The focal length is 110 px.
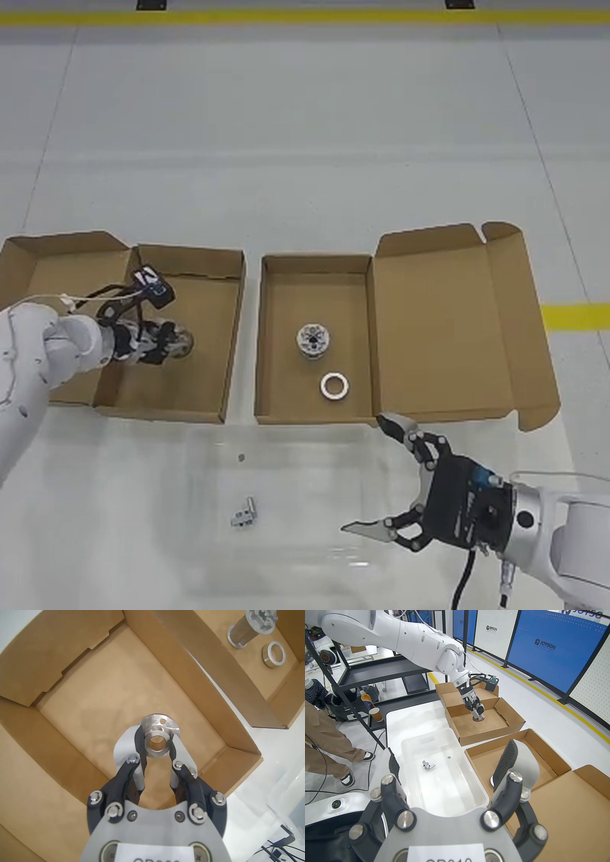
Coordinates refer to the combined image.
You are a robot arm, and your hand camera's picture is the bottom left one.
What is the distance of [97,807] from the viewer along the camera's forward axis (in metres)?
0.067

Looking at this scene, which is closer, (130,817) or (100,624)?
(130,817)

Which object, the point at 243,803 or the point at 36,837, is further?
the point at 243,803

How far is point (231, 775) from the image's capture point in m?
0.168

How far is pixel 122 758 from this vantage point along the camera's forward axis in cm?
10.0

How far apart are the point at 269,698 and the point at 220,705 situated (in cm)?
15.4

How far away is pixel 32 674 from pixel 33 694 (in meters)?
0.033

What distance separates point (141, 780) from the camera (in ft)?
0.324

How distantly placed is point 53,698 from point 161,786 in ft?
0.795

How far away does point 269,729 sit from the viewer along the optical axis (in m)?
0.231

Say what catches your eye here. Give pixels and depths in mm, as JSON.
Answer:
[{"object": "flanged metal bushing", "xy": [164, 723], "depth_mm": 136}]

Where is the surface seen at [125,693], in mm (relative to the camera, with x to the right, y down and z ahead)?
(-43, -71, 190)

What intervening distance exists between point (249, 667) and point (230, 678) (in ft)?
0.292

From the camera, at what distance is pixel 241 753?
182 millimetres

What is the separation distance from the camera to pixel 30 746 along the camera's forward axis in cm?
13.0

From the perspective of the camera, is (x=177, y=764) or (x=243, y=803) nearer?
(x=177, y=764)

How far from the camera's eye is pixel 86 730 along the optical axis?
189mm

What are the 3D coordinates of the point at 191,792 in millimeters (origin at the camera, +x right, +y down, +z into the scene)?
(25, 35, 70)
